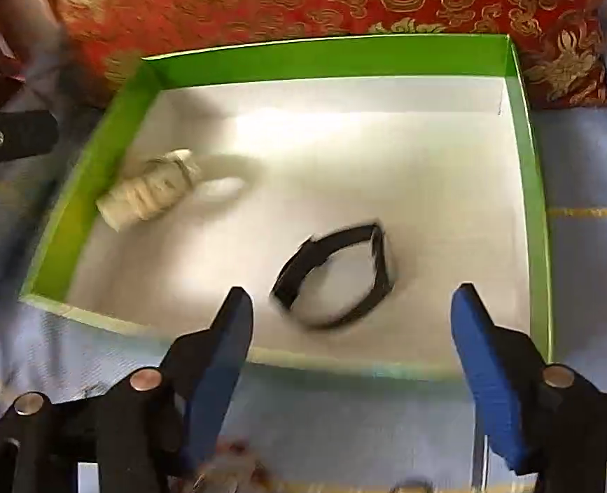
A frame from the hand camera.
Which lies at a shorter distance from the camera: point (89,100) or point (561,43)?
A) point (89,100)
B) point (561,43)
B) point (561,43)
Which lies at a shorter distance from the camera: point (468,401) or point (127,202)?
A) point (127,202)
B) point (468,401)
B) point (468,401)
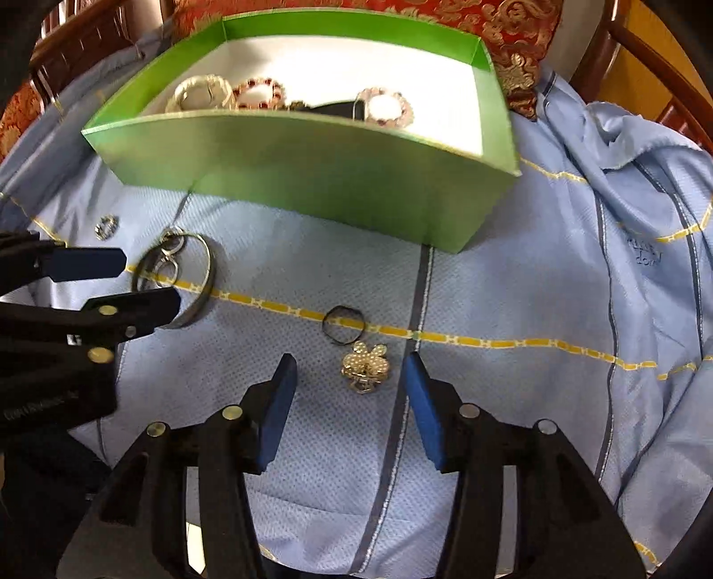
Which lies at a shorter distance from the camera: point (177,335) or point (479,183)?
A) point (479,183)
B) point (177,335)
A) point (479,183)
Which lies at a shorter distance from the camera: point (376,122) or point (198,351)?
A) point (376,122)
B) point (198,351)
B) point (198,351)
